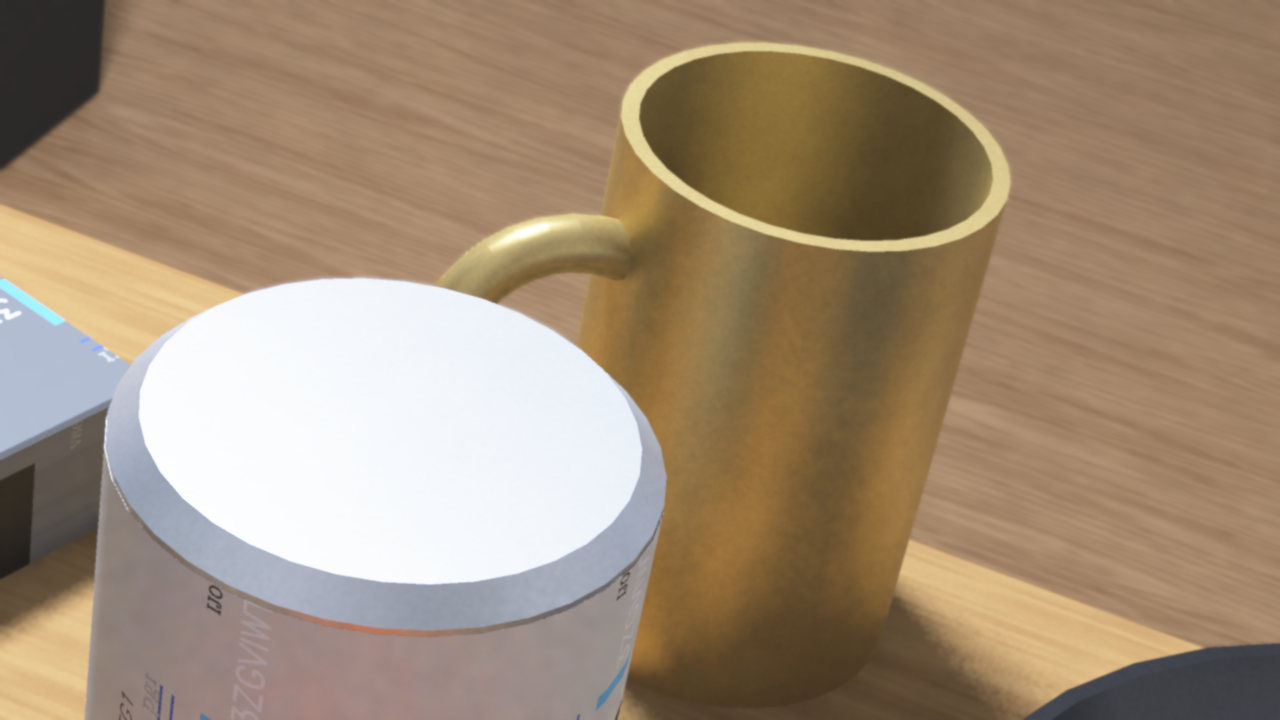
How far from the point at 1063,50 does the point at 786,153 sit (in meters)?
2.155

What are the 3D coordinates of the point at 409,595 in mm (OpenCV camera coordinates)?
(-28, 29, 336)

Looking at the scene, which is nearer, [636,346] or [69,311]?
[636,346]

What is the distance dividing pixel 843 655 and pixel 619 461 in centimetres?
14.6

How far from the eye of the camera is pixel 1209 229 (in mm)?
2377

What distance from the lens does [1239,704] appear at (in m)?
0.474

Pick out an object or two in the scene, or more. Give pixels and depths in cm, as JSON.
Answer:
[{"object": "mug", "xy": [775, 344], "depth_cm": 44.9}]

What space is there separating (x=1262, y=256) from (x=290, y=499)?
82.37 inches

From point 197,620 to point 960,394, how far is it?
1.788 m

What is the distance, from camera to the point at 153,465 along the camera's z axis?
34.7cm

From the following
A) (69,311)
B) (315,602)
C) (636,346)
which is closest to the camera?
(315,602)

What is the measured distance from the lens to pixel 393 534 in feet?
1.125

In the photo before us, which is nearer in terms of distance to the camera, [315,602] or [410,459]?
[315,602]

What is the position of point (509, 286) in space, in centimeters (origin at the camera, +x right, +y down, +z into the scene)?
(-2.1, -1.2, 45.2)

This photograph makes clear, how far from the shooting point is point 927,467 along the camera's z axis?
489mm

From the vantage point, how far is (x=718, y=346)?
45.2cm

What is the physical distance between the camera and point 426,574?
33.8cm

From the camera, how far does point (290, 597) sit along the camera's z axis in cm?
33.5
